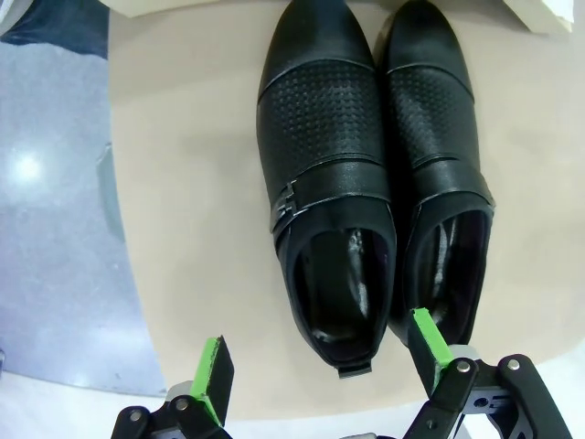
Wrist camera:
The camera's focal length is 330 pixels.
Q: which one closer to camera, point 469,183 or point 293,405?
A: point 469,183
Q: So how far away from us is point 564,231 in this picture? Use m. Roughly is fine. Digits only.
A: 0.29
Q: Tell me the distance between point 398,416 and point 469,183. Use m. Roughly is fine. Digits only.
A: 0.30
